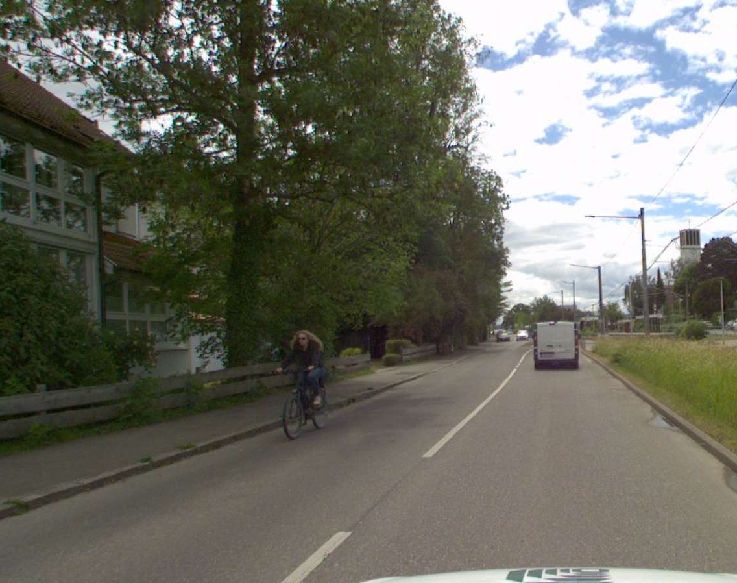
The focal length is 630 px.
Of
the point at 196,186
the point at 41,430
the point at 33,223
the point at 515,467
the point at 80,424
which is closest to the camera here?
the point at 515,467

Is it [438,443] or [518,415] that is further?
[518,415]

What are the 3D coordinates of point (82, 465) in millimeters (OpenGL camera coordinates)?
(-3339, -2167, -9098)

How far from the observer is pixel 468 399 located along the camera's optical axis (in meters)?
14.4

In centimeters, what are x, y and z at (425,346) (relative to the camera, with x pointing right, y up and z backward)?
(377, -331, -3893)

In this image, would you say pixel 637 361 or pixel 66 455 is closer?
pixel 66 455

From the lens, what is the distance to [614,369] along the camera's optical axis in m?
21.2

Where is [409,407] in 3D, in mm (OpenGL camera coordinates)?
(1017, -2503, -13992)

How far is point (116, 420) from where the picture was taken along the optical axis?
507 inches

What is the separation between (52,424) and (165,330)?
10.9 meters

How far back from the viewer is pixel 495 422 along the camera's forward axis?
34.1 ft

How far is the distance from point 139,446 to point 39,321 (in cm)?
320

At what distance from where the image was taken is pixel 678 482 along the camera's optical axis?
5.60 meters

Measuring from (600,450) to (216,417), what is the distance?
834cm

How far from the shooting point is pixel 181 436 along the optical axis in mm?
11161

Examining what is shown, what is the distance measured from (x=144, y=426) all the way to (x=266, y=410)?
2.46 metres

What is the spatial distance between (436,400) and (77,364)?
22.5 feet

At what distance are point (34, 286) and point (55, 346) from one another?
40.4 inches

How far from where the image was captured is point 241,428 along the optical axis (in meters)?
11.9

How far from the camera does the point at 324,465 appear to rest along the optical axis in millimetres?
7972

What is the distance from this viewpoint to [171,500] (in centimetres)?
691

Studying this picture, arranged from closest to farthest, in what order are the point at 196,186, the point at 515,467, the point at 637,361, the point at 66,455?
the point at 515,467
the point at 66,455
the point at 196,186
the point at 637,361

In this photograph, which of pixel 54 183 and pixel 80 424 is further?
pixel 54 183
